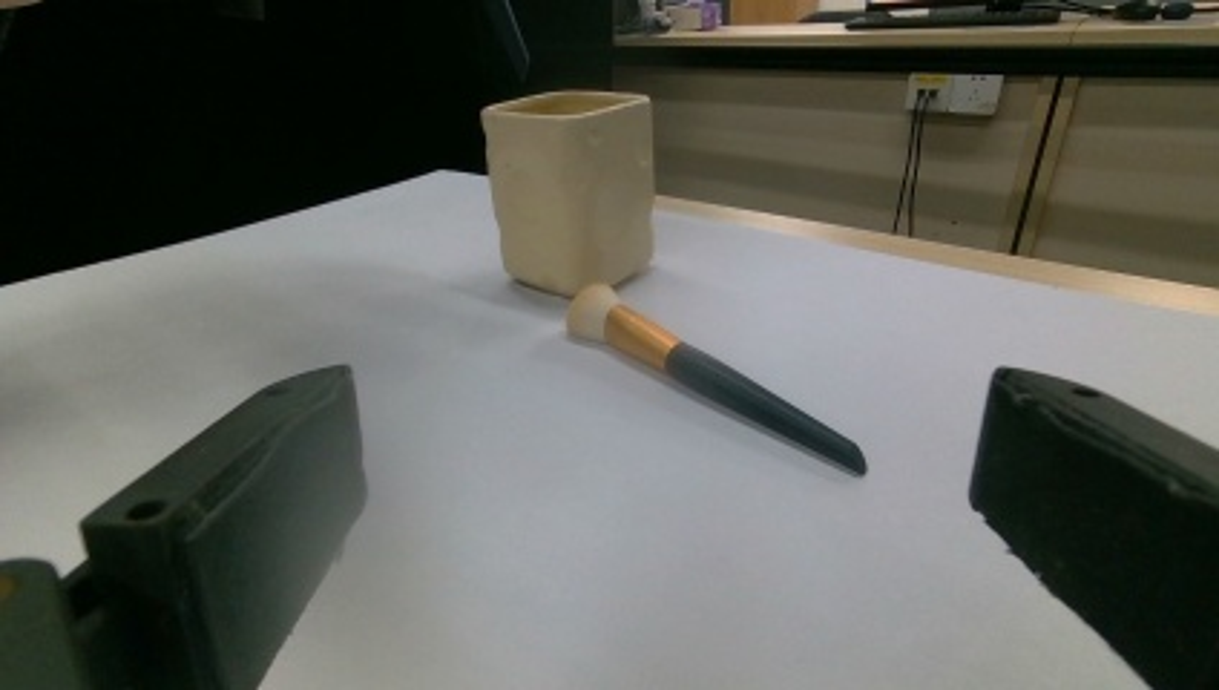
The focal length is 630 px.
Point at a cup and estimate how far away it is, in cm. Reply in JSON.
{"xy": [570, 136], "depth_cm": 32.6}
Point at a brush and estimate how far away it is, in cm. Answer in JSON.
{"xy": [602, 323], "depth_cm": 32.2}
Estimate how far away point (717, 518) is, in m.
0.217
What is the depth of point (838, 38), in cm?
108.4
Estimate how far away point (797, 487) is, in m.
0.229
